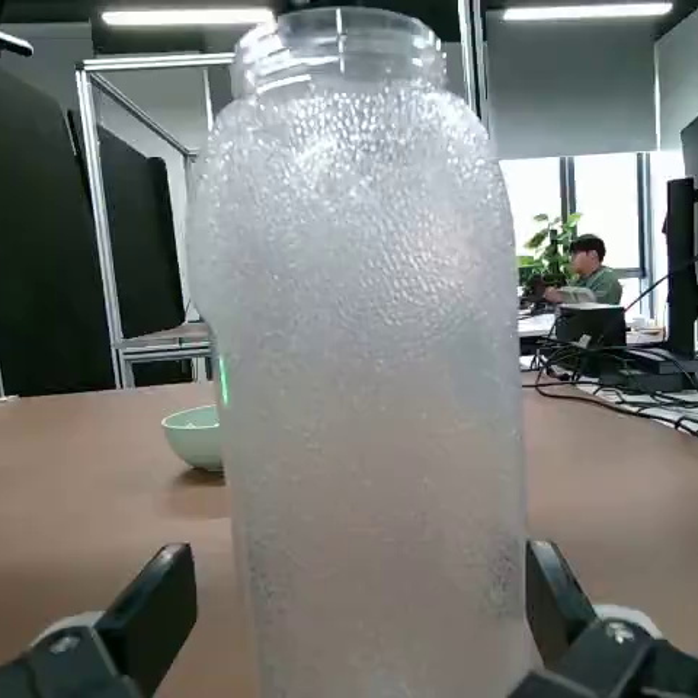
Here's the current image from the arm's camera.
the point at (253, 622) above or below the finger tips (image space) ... below
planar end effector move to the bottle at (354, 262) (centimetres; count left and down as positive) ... [0.0, -7.7]
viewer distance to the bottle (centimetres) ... 12.0
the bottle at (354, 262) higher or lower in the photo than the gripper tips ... higher
